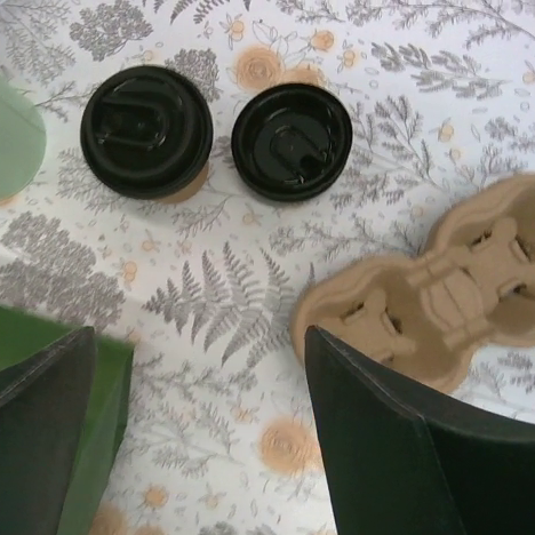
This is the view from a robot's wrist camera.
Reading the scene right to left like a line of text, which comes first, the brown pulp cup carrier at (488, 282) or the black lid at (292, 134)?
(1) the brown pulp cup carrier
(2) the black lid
1
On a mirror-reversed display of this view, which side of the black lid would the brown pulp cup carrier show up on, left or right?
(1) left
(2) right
1
